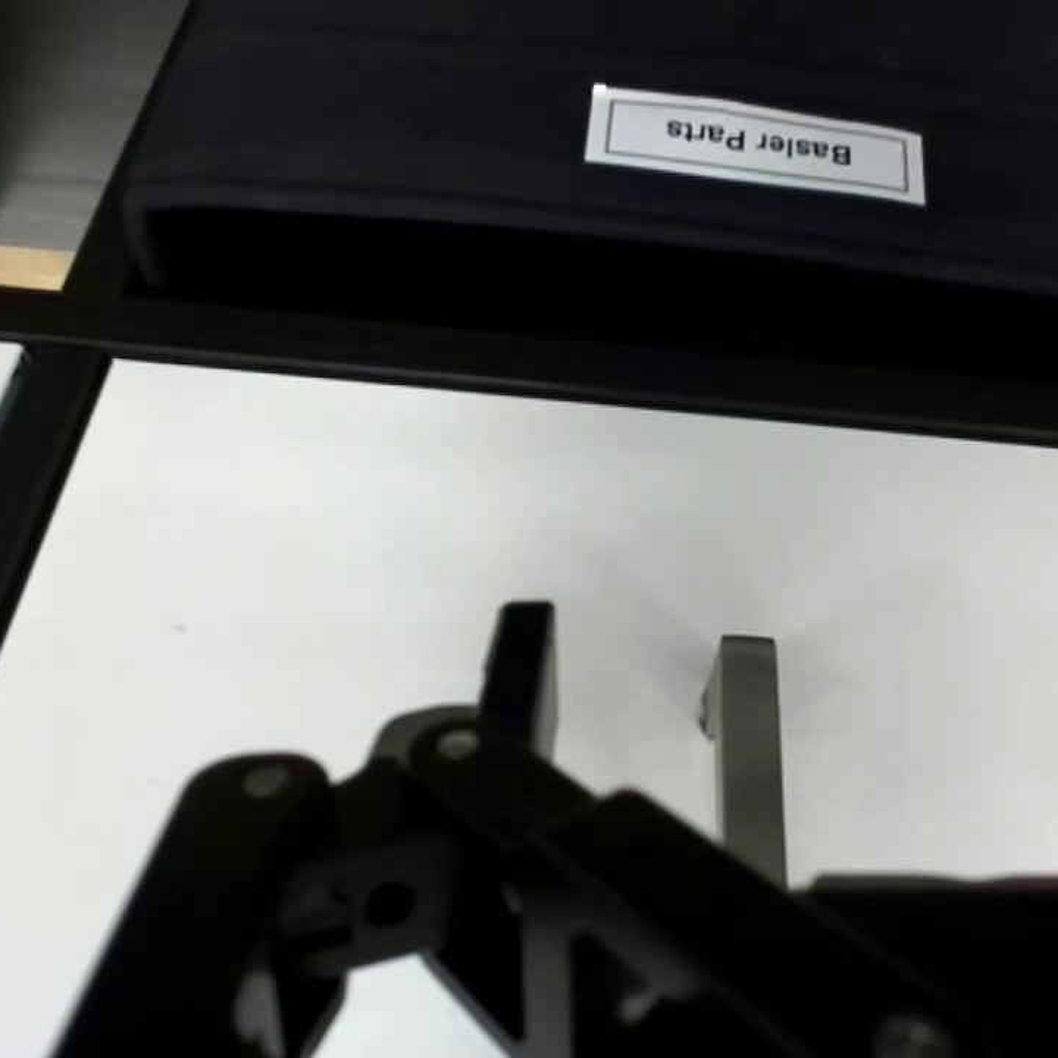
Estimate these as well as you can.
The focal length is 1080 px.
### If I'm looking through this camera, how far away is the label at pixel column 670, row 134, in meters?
Around 0.285 meters.

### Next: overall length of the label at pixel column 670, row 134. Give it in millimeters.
close to 90 millimeters

